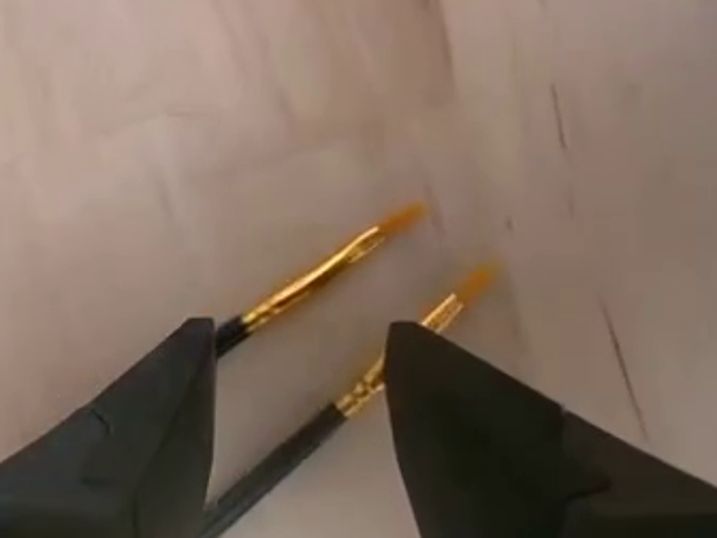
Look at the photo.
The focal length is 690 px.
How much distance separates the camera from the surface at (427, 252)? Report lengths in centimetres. 11.8 cm
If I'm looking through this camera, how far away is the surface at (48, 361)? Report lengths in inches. 4.5 in
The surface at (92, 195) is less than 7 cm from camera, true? nope
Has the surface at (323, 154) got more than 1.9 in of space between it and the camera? yep
